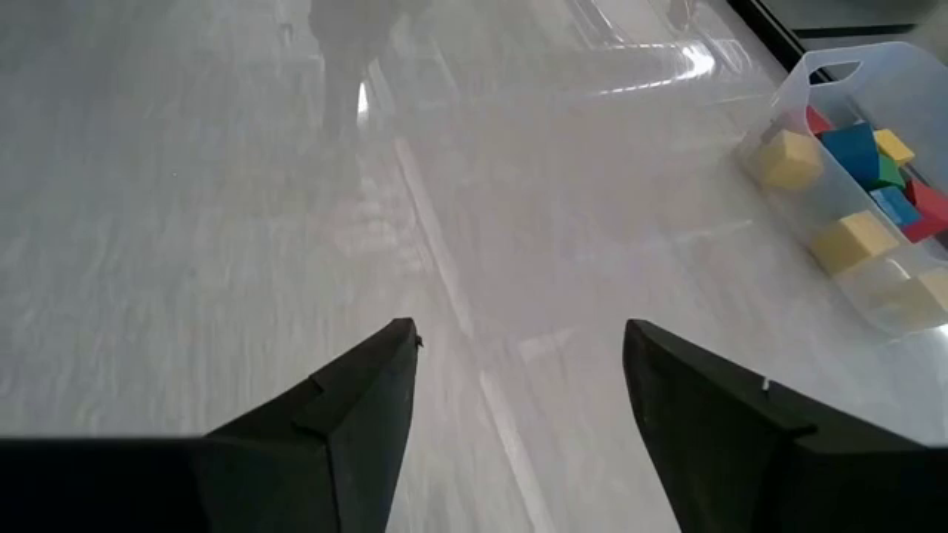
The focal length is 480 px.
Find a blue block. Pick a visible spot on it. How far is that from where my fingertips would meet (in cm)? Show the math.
Where the fingertips would meet: at (519, 346), depth: about 10.9 cm
Blue block: at (850, 141), depth: about 34.5 cm
Ahead = object depth - fingertip depth = 34.5 - 10.9 = 23.6 cm
Right of the fingertips: about 26.5 cm
Down from the fingertips: about -10.8 cm
Distance = sqrt(ahead^2 + right^2 + down^2) = sqrt(23.6^2 + 26.5^2 + (-10.8)^2) = 37.1 cm
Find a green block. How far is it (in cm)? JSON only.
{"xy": [890, 178], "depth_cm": 34.8}
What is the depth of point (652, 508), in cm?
23.8
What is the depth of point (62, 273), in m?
0.238
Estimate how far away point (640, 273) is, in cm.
31.0
